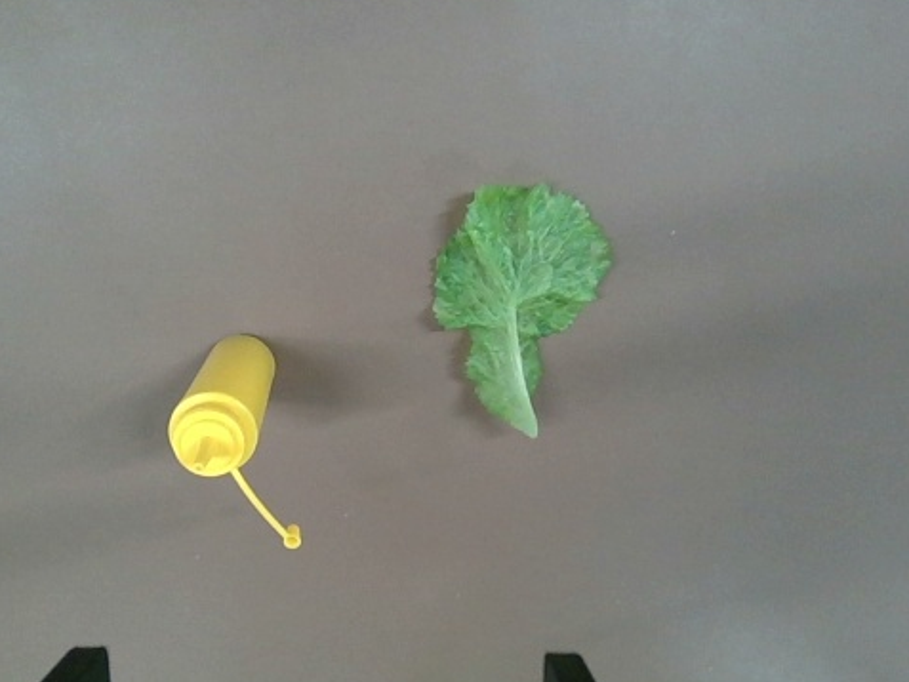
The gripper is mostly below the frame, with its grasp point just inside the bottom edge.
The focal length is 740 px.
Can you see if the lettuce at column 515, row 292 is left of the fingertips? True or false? False
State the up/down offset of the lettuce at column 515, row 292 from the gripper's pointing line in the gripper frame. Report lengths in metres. up by 0.094
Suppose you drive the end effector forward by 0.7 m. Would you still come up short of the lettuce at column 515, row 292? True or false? False
